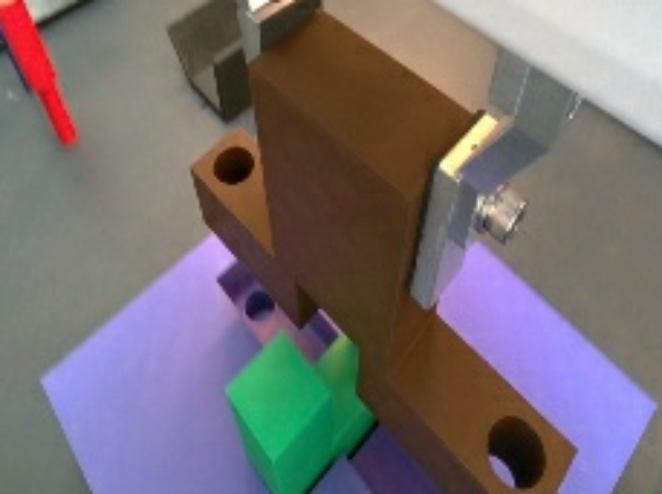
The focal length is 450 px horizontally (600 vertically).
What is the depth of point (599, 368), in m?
0.239
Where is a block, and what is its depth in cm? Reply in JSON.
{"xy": [278, 403], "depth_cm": 17.5}
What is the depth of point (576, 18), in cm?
6.0
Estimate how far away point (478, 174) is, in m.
0.104
